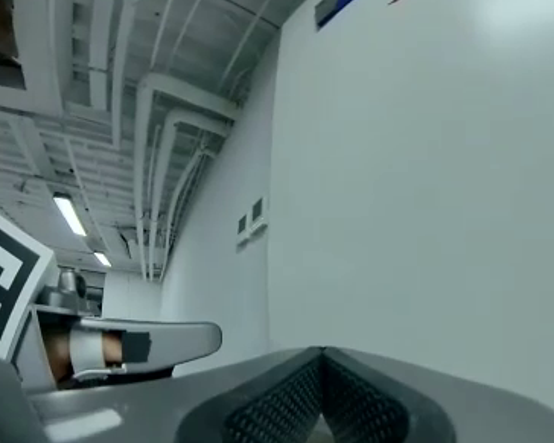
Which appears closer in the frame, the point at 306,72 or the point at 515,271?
the point at 515,271

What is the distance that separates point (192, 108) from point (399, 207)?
51.96 inches

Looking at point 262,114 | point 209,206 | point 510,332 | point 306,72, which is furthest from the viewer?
point 209,206

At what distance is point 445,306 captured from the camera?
0.398 ft

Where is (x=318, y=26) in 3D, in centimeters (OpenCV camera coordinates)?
(6.7, -39.7, 38.8)

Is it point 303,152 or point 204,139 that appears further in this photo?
point 204,139

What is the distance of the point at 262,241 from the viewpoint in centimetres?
55.2

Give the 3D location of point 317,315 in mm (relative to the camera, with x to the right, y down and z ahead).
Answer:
(39, 97, 220)

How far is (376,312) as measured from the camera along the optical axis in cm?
16.5

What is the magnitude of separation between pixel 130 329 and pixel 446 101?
28.4 centimetres

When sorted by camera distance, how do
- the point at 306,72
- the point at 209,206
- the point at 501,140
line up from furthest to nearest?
the point at 209,206 > the point at 306,72 > the point at 501,140

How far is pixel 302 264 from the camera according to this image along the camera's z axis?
0.26 m

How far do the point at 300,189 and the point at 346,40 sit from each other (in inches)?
9.85

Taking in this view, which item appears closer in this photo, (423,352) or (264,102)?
(423,352)

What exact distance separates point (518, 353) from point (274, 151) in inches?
15.54

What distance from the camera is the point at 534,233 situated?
83 mm

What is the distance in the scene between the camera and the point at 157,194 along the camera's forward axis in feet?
6.11

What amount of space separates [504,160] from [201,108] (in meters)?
1.37

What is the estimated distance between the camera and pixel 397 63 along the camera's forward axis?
0.668 ft

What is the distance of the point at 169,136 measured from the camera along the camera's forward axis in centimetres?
129.0

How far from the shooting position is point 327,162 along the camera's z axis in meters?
0.26

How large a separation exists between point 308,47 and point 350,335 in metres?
0.49

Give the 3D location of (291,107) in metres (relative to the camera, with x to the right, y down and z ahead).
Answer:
(0.020, -0.197, 0.377)
